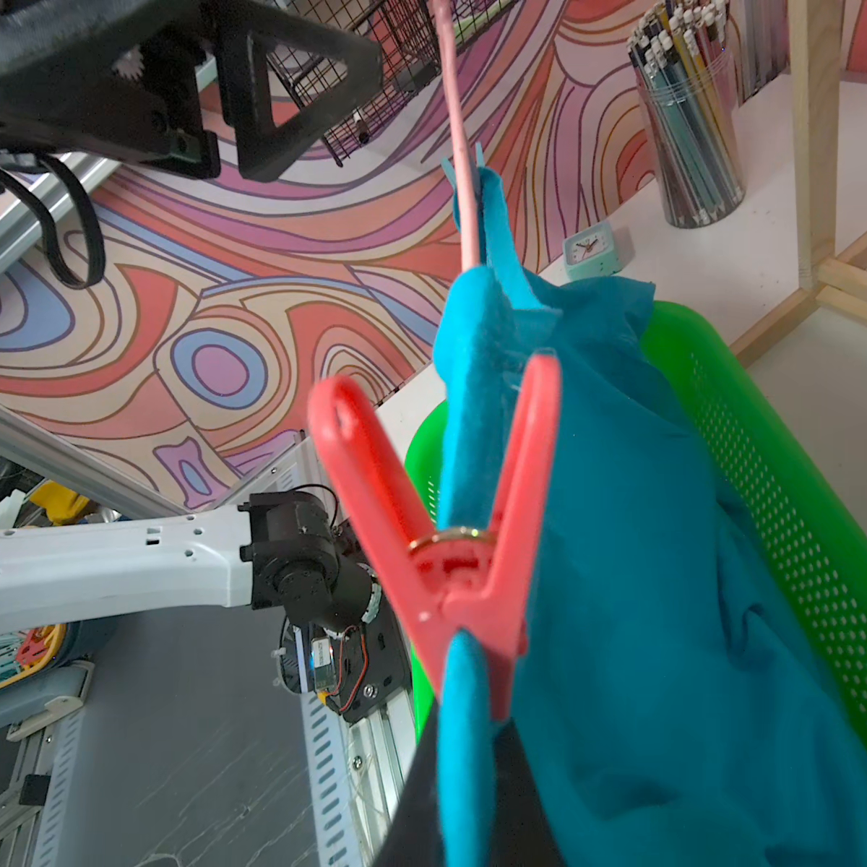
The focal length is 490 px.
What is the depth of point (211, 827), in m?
0.44
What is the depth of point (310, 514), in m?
0.42
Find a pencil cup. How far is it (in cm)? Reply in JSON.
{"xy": [688, 92], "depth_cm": 44.6}
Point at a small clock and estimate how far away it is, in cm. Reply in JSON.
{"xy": [592, 254], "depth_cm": 57.0}
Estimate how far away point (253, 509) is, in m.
0.40
